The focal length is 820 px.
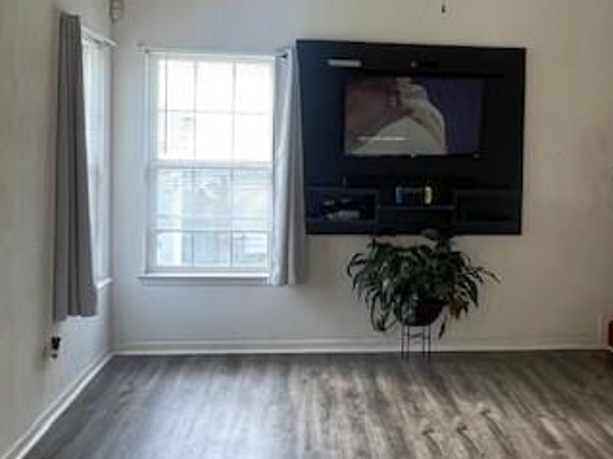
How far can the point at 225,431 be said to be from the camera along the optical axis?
4326 mm

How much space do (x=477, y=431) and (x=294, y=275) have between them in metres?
1.93

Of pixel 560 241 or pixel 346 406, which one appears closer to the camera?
pixel 346 406

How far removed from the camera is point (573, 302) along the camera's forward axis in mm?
6018

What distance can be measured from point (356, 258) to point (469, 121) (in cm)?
128

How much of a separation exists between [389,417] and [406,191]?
1.89 metres

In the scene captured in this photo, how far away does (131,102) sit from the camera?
19.2 ft

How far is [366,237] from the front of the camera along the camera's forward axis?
5935 mm

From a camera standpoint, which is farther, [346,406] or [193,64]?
[193,64]

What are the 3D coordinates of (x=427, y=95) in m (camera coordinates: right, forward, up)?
(0.87, 5.82, 0.97)

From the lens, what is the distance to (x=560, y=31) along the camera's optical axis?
5.86 metres

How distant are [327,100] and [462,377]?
83.4 inches

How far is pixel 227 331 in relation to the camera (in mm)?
6014

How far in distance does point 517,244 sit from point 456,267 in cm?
64

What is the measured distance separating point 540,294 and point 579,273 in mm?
338

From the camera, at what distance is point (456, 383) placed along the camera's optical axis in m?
5.17

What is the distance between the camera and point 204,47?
5819mm

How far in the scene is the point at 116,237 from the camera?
5.91m

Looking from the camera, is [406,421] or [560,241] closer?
[406,421]

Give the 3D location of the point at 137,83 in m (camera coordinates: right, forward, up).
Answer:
(-1.14, 5.84, 1.01)

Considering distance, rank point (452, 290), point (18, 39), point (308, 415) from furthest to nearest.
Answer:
point (452, 290)
point (308, 415)
point (18, 39)

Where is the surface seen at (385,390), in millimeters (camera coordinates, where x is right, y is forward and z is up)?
(483, 5021, -977)

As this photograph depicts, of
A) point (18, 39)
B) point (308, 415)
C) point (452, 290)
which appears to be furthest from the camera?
point (452, 290)
